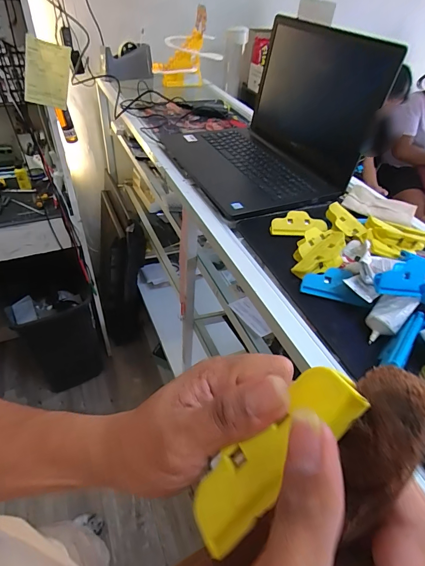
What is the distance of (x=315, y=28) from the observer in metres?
0.687

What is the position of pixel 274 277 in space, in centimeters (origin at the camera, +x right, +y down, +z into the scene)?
(9.7, -0.8, 53.3)

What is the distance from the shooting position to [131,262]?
1.346m

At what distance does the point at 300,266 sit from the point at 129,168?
119.5 cm

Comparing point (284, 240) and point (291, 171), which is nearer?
point (284, 240)

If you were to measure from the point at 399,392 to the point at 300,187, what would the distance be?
23.01 inches

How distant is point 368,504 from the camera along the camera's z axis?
129 millimetres

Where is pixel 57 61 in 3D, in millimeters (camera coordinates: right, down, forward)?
(-396, -567, 876)

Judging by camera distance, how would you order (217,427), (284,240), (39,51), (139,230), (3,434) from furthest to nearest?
1. (139,230)
2. (39,51)
3. (284,240)
4. (3,434)
5. (217,427)

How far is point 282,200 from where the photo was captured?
0.639 m

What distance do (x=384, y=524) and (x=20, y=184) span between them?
1320 mm

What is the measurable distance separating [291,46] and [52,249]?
35.28 inches

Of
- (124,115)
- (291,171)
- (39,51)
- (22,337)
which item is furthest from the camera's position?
(22,337)

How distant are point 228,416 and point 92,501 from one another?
1.254 meters

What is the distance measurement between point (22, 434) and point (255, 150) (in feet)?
2.431

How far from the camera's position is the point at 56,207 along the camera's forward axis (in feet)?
3.562

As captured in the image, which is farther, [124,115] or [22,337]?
[22,337]

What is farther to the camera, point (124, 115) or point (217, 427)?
point (124, 115)

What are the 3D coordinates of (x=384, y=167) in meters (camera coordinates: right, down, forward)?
(0.940, -0.633, 1.867)

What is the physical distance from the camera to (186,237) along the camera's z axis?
2.708 ft

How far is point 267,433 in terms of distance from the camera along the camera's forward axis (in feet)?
0.536

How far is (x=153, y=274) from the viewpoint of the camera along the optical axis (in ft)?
5.156

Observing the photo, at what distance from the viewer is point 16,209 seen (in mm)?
1090
